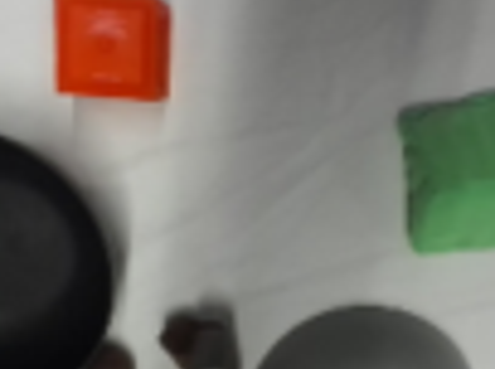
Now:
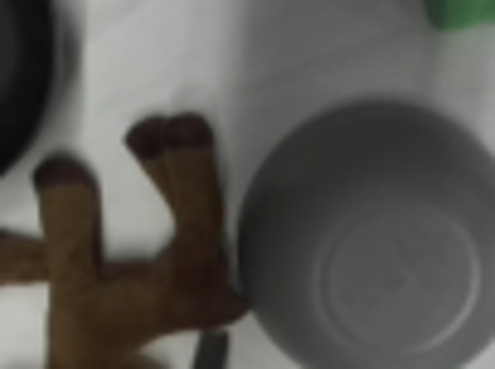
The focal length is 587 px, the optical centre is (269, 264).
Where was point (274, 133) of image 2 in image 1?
[280, 327]
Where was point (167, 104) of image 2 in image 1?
[194, 303]
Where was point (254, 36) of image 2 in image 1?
[267, 254]
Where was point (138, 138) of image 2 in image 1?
[171, 340]
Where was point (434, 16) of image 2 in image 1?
[414, 242]
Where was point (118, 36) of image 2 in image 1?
[157, 252]
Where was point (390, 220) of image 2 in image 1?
out of view
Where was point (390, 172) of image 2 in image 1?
out of view
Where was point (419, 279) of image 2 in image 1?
out of view
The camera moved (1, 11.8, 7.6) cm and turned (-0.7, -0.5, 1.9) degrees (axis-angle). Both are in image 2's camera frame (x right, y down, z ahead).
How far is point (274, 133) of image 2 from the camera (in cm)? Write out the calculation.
Match in image 1: (280, 327)
Lens distortion: small
Corrected for the turn = (280, 327) rotated by (0.7, 0.5, -1.9) degrees = (287, 319)
Disparity in y = 319 - 133 = 186 px
Pixels from centre = 319 - 264 = 55 px
Depth = (focal length * move down - pixels from centre * move ahead) / disparity = (587 * 11.8 - 55 * 7.6) / 186 = (6926.6 - 418) / 186 = 6508.6 / 186 = 35.0 cm
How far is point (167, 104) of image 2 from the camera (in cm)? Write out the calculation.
Match in image 1: (194, 303)
Lens distortion: small
Corrected for the turn = (194, 303) rotated by (0.7, 0.5, -1.9) degrees = (200, 298)
Disparity in y = 298 - 104 = 194 px
Pixels from centre = 298 - 264 = 34 px
Depth = (focal length * move down - pixels from centre * move ahead) / disparity = (587 * 11.8 - 34 * 7.6) / 194 = (6926.6 - 258.4) / 194 = 6668.2 / 194 = 34.4 cm
